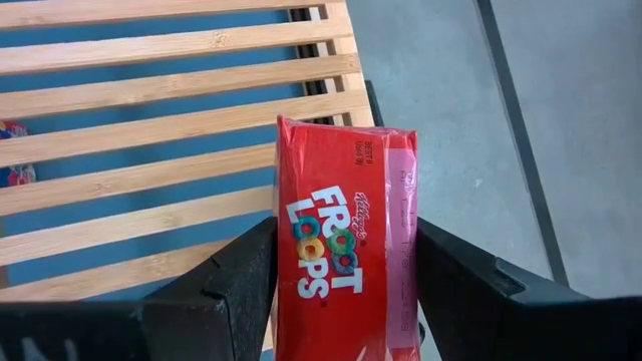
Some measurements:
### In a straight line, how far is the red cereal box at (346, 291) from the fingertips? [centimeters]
The gap is 2.5 cm.

